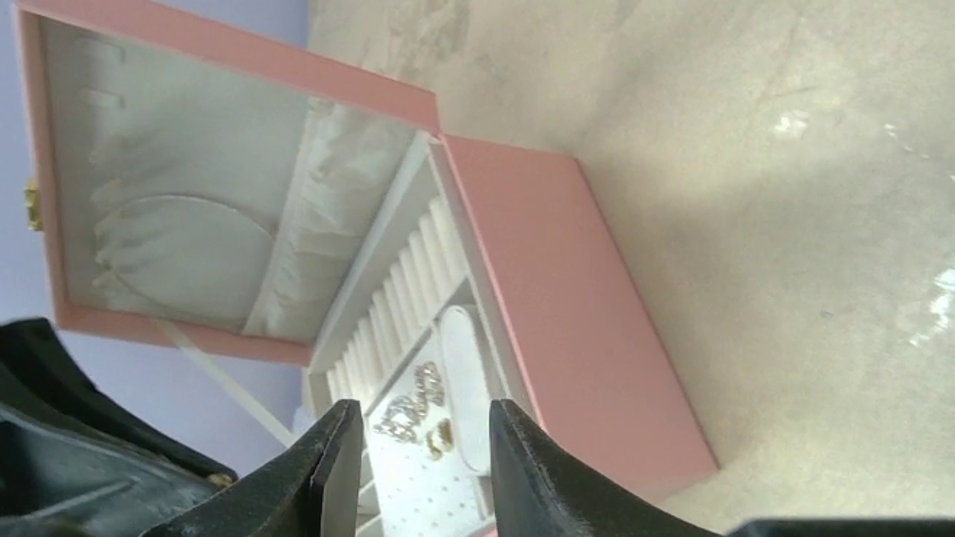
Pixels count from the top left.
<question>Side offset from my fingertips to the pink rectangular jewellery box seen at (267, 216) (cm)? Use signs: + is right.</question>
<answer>-9.1</answer>
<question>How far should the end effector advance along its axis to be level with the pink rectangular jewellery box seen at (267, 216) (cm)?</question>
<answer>19.8</answer>
